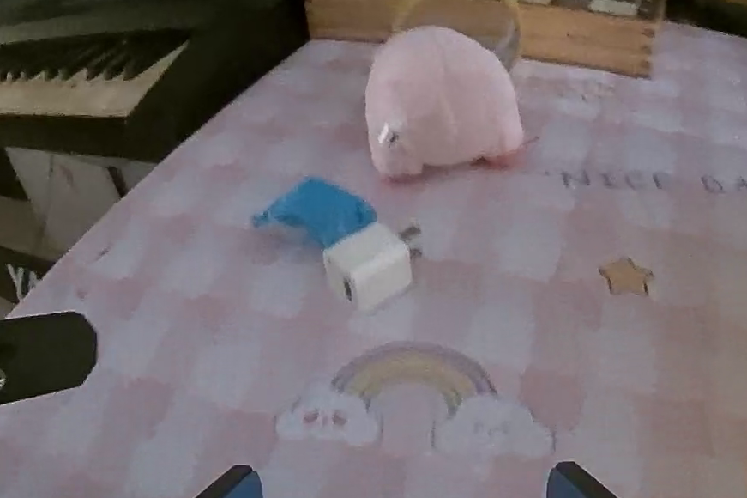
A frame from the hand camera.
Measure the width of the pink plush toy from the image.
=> about 3.0 inches
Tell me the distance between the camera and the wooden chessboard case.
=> about 15.8 inches
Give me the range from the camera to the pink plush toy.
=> about 12.0 inches
